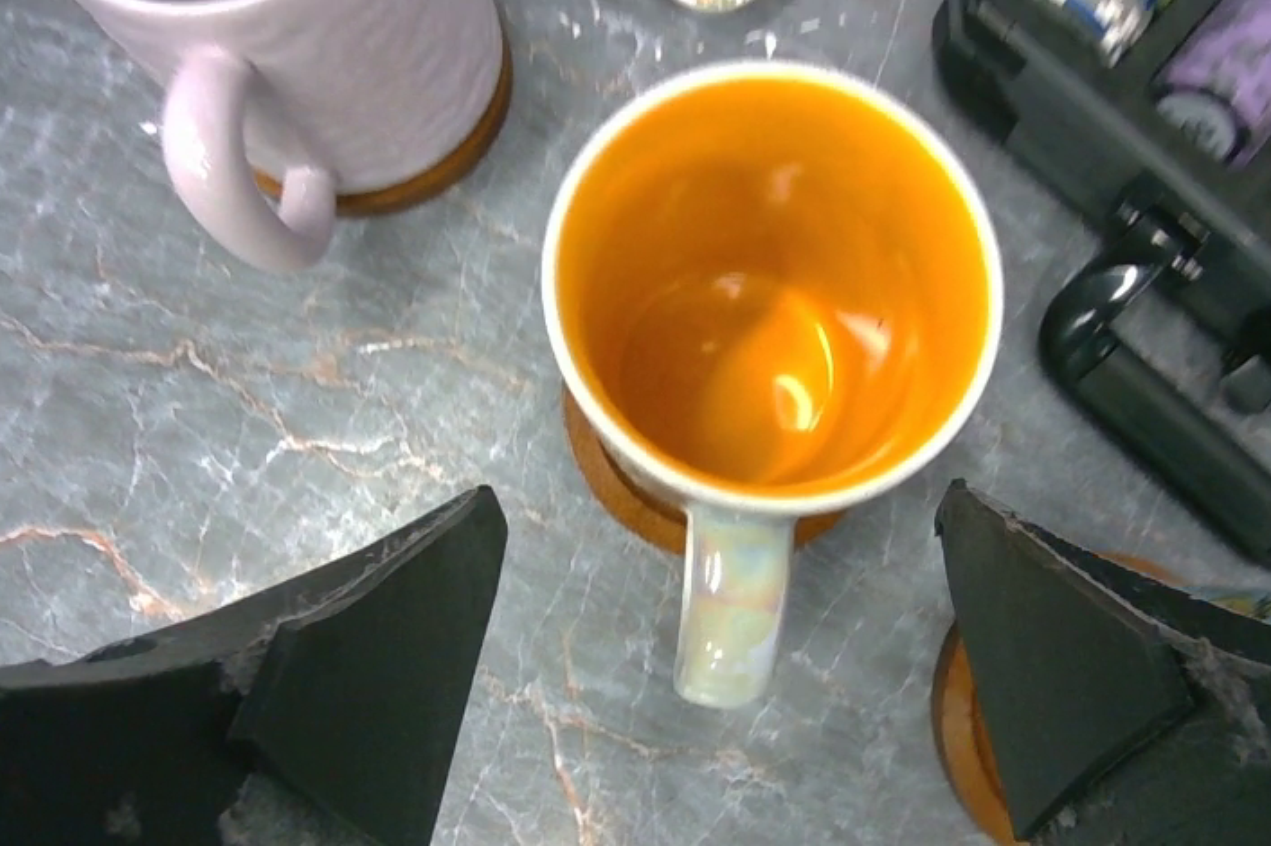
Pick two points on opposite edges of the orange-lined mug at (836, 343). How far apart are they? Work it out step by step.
True size ≈ 8.2 cm
Opposite edges: (596, 431), (1002, 284)
Size in the image = √((1002 − 596)² + (431 − 284)²) = 432 px
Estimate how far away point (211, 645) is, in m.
0.075
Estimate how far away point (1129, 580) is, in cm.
9.7
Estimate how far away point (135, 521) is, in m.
0.250
